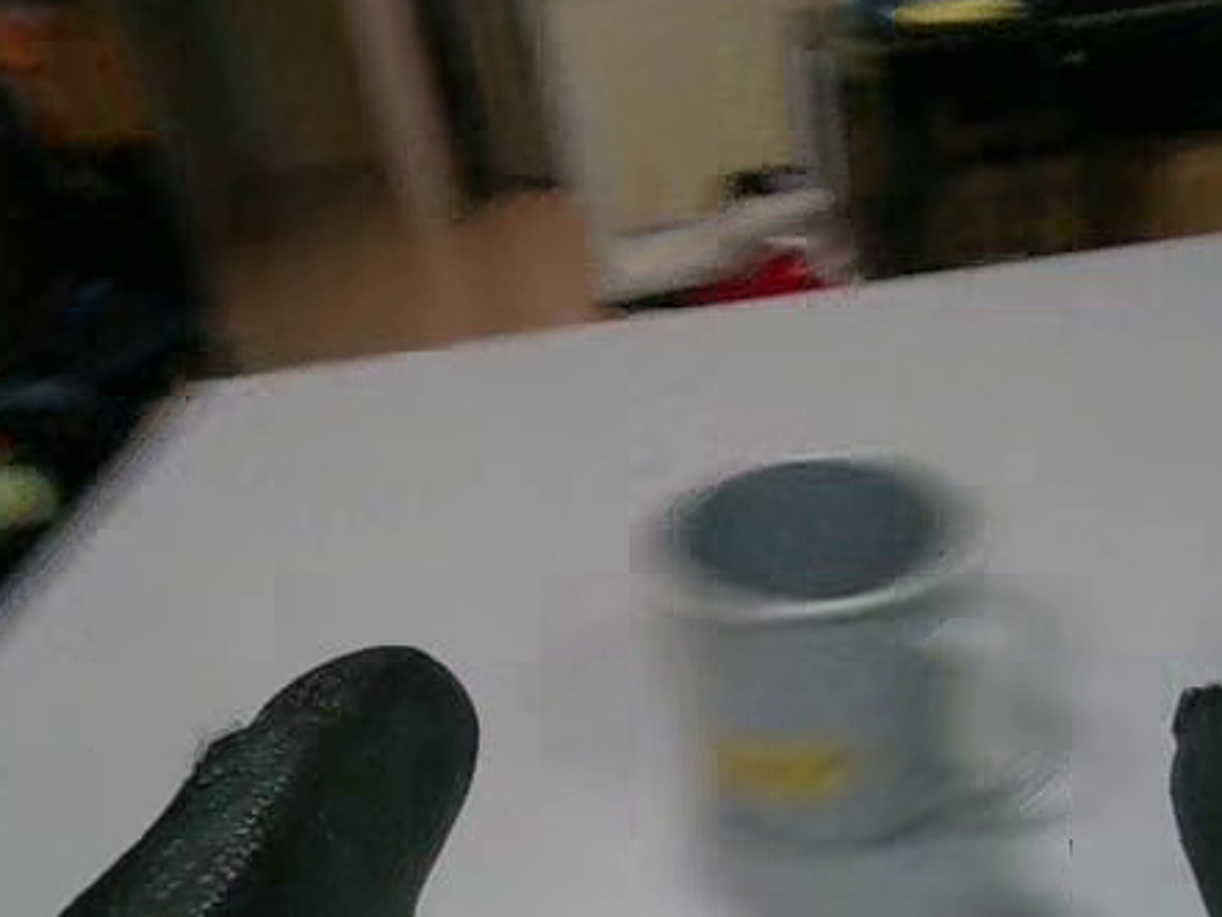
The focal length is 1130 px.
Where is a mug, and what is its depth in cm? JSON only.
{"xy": [863, 680], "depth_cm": 25.9}
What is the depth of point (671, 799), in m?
0.323
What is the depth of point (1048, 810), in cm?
30.4
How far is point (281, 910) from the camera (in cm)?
6.6
